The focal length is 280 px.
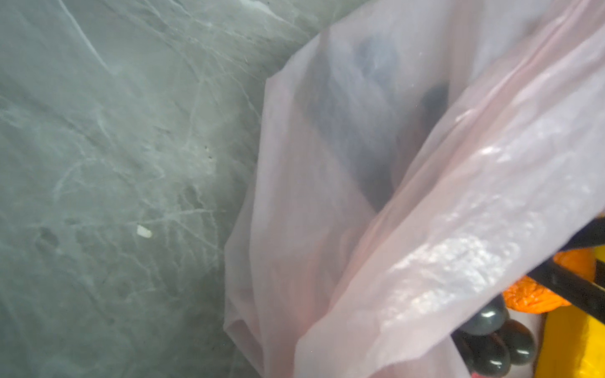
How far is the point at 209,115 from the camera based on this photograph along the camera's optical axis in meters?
0.137

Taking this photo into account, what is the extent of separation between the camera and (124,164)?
0.398 feet

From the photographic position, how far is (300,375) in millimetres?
72

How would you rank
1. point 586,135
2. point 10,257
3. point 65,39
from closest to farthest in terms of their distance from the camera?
1. point 586,135
2. point 10,257
3. point 65,39

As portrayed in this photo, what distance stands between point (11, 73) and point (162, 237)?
81 millimetres

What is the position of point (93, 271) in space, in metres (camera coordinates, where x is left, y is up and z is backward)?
(0.078, -0.029, -0.109)

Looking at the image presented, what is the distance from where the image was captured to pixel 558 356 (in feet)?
0.449

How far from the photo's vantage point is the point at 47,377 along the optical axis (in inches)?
3.82

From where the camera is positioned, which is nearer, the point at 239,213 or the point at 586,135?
the point at 586,135

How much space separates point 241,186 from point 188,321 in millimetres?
57

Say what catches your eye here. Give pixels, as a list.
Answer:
- orange (541, 293)

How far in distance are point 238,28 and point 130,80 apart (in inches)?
2.27

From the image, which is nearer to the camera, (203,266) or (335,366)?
(335,366)

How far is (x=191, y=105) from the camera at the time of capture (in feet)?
0.445

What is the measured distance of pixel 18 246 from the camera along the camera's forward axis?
10.5 centimetres

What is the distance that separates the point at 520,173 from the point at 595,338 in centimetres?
15.6

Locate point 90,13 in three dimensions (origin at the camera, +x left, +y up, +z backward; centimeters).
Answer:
(9.1, 7.0, -13.3)

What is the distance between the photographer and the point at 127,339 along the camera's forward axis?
0.347 ft
